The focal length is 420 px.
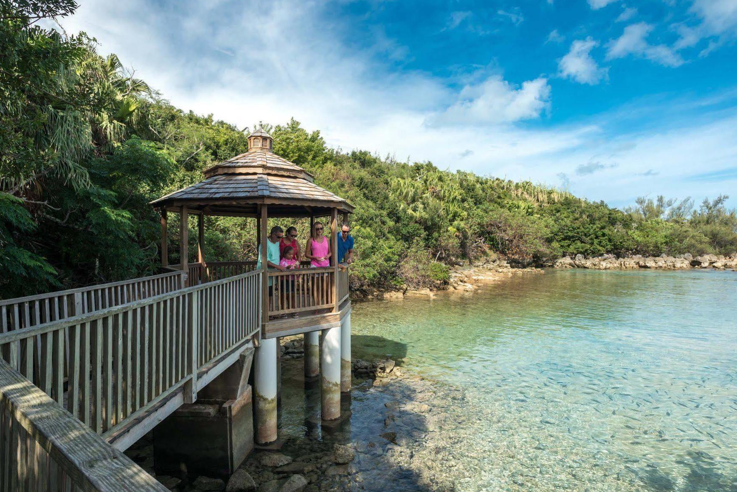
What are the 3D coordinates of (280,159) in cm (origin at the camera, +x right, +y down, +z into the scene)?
(-197, -194, 955)

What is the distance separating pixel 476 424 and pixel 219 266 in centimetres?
709

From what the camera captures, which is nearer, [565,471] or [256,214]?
[565,471]

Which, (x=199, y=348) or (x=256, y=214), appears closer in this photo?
(x=199, y=348)

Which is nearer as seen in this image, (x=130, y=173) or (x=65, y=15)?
(x=65, y=15)

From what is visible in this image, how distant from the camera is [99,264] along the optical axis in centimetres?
1247

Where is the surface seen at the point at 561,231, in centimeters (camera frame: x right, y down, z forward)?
(2231, -165, 4910)

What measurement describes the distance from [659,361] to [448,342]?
6.83 metres

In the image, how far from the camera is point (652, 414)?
9.97 meters

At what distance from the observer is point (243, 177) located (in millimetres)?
8760

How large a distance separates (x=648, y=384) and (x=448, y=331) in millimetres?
7162

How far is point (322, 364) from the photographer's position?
9.14 m

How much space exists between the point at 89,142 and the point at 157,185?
2.01 m

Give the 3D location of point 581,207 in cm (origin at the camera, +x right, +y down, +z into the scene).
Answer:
(2570, -469, 5126)

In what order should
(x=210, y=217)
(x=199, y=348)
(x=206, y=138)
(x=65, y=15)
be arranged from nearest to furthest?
(x=199, y=348) → (x=65, y=15) → (x=210, y=217) → (x=206, y=138)

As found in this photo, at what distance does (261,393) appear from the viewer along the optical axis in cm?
800

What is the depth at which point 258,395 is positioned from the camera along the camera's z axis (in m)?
8.02

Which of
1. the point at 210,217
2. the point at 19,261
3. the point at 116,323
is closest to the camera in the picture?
the point at 116,323

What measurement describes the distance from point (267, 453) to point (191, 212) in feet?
18.7

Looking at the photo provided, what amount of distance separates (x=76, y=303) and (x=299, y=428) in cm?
499

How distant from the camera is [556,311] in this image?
22.1 metres

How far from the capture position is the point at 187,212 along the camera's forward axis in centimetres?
903

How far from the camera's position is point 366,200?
30.4m
